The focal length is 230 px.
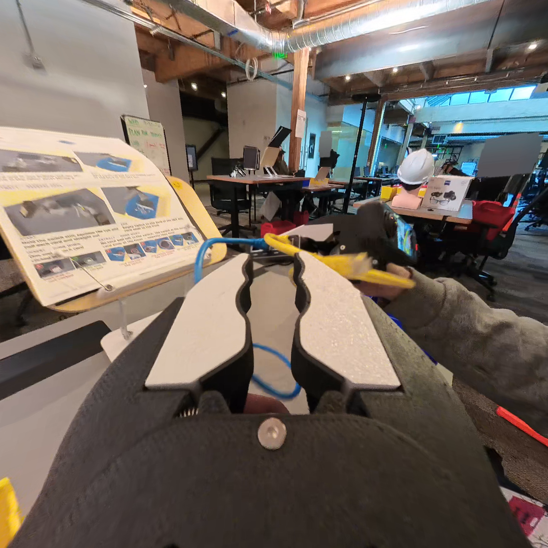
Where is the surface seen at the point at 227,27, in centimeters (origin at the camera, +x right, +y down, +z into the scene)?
(-63.8, -334.7, 312.2)

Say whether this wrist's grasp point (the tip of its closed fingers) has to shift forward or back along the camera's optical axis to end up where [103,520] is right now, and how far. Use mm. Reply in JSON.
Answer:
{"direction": "back", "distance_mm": 104}

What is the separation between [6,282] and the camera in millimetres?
2046

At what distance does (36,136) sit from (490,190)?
3287 millimetres

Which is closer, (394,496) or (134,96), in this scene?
(394,496)

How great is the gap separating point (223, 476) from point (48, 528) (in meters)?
0.031

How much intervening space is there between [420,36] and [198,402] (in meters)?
4.983

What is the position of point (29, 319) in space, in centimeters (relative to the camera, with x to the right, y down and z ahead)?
(-168.2, 31.1, 158.0)

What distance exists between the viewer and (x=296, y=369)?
0.249 ft

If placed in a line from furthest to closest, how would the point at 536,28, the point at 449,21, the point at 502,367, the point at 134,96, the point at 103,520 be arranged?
the point at 134,96 → the point at 449,21 → the point at 536,28 → the point at 502,367 → the point at 103,520

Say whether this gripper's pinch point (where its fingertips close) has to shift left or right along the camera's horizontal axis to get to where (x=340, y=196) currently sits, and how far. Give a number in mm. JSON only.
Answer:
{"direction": "right", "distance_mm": 1332}

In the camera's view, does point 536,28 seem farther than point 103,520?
Yes

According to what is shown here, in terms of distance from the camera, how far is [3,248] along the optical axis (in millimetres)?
1419

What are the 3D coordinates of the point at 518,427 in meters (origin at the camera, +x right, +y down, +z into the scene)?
(1.152, 0.723, 1.084)

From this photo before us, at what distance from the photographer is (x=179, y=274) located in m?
0.456

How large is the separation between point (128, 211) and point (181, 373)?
483 millimetres

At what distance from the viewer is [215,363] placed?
6.7 cm

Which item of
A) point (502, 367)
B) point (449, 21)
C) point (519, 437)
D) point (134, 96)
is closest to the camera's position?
point (502, 367)

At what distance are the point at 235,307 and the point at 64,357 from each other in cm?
56.6

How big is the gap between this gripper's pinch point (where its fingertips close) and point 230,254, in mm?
2815

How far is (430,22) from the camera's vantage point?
3079 millimetres

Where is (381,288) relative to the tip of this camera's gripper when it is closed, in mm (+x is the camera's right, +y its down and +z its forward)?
(139, 29, 155)

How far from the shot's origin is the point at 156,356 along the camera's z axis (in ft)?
0.227

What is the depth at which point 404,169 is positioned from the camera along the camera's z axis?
1.569 metres

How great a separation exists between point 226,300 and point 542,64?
8.221 meters

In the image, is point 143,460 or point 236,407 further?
point 236,407

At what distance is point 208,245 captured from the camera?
0.267 m
